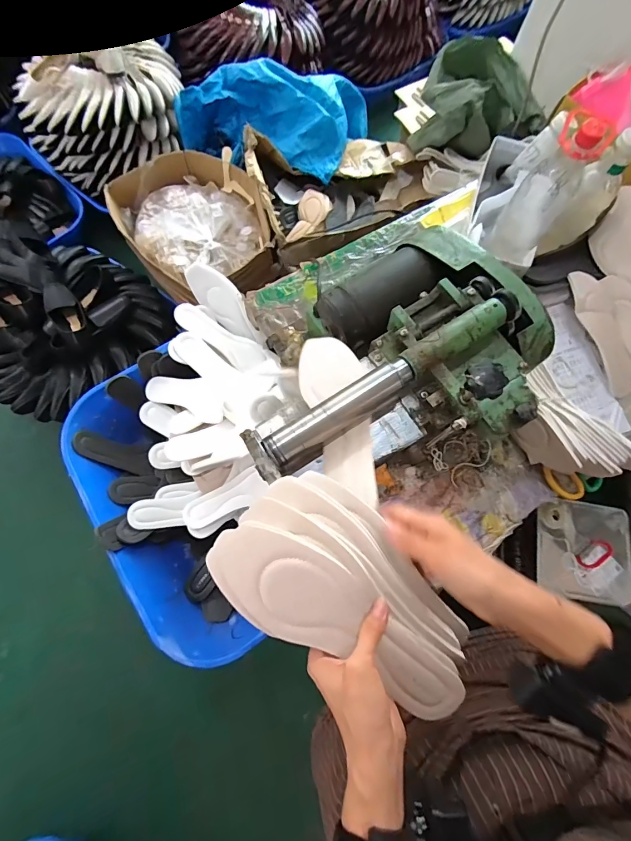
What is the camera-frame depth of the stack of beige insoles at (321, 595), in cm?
35.6
